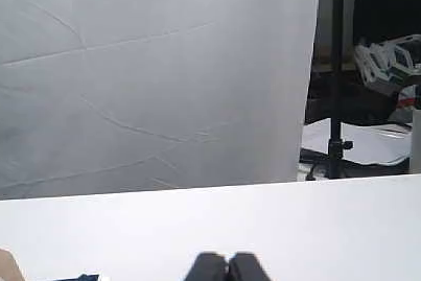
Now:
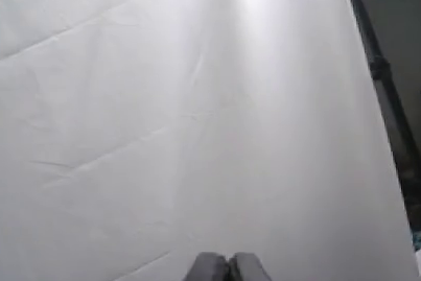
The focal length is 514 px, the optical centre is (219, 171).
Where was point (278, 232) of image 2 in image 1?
[179, 65]
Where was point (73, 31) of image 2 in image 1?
out of view
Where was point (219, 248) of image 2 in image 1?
[114, 64]
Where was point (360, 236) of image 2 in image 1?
[259, 91]
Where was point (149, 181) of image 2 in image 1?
out of view
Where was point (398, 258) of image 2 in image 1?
[287, 121]
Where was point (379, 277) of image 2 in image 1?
[264, 135]
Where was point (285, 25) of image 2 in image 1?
out of view
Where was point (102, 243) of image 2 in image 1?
out of view
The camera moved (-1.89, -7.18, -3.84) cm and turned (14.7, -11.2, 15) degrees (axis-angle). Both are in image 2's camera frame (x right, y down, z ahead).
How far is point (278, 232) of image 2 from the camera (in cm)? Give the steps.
In image 1: (179, 65)
Lens distortion: small
Corrected for the turn = (179, 65) rotated by (-14.7, 11.2, -15) degrees = (270, 198)
Shift in y = 198 - 232 = -34 px
Pixels from centre = 198 - 171 = 27 px
Depth = (focal length * move down - pixels from centre * move ahead) / shift = (514 * (-7.18) - 27 * (-3.84)) / (-34) = (-3690.52 - (-103.68)) / (-34) = -3586.84 / (-34) = 105.5 cm
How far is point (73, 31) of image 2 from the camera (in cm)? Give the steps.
In image 1: out of view, so can't triangulate
Depth by eye ~ 105.4 cm
